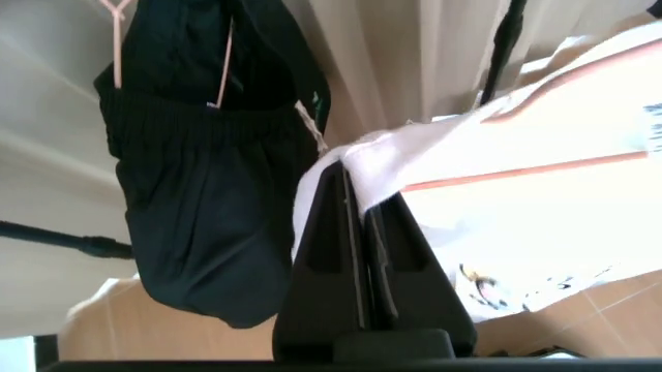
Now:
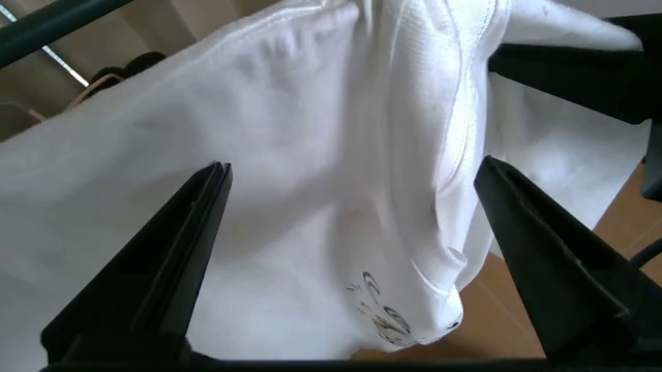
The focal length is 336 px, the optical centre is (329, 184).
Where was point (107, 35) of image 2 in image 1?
out of view
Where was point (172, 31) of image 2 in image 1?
out of view
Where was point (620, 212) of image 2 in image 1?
out of view
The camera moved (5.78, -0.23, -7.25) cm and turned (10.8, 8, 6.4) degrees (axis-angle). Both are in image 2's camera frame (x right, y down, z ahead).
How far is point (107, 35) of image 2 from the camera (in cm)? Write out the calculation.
Match in image 1: out of view, so can't triangulate
Depth by eye: about 50.1 cm
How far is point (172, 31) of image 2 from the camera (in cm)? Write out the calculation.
Match in image 1: out of view, so can't triangulate
Depth by eye: about 55.3 cm
